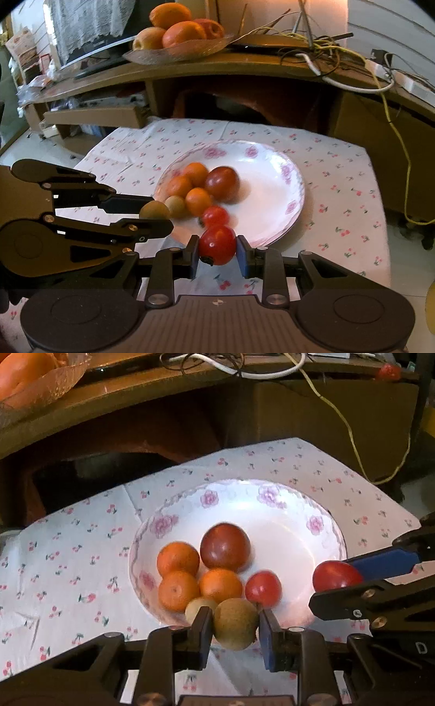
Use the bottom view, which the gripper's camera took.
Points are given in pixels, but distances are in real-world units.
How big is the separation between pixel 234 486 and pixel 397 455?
50.6 centimetres

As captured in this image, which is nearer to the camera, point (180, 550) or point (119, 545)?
point (180, 550)

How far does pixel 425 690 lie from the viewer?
0.164 feet

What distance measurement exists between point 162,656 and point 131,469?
0.389m

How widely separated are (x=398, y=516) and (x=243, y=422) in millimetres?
285

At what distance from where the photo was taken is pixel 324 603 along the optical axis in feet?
0.487

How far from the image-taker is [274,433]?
43.9 centimetres

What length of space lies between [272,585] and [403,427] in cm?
57.7

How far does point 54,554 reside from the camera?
0.290 meters

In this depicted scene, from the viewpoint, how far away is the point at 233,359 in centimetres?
36.0

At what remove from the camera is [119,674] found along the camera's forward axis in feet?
0.269

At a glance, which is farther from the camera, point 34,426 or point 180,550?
point 34,426

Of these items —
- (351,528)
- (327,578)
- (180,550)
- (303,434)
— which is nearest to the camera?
(327,578)

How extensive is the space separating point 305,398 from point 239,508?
24.6cm

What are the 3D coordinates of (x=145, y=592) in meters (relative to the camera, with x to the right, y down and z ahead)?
(-0.055, 0.047, 0.215)

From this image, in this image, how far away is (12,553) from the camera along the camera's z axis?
0.293 m

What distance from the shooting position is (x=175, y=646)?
3.97 inches

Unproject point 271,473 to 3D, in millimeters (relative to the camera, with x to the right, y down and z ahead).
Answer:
(68, -72, 366)

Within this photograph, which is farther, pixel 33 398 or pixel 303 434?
pixel 303 434

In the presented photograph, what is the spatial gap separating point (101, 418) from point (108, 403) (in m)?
0.146

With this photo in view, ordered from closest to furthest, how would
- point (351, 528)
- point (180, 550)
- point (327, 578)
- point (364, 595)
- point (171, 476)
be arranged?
1. point (364, 595)
2. point (327, 578)
3. point (180, 550)
4. point (351, 528)
5. point (171, 476)

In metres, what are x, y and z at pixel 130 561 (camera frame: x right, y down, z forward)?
(-0.072, 0.025, 0.232)

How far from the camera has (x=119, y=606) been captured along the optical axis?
0.783 feet
